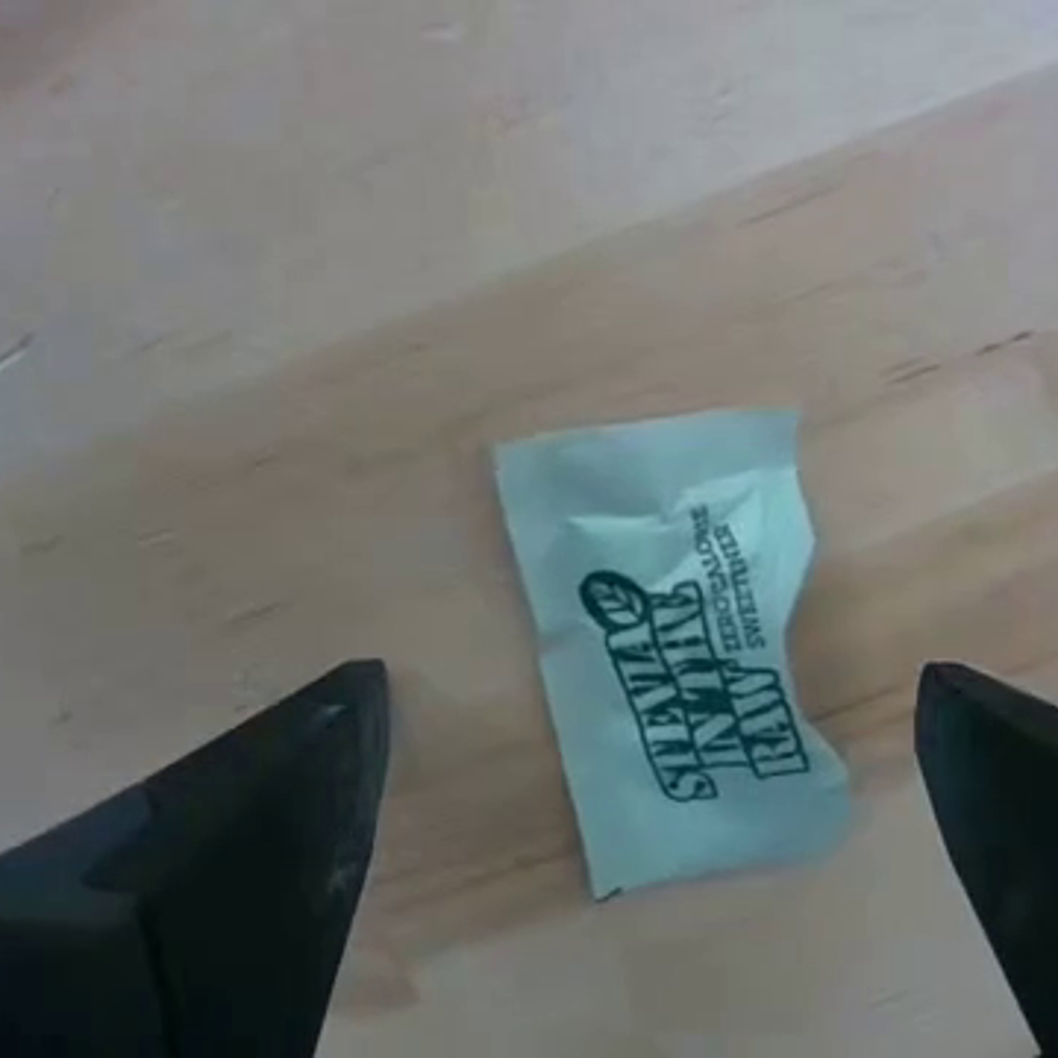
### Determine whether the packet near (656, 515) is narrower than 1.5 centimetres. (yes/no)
no

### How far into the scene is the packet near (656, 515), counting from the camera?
4.1 inches

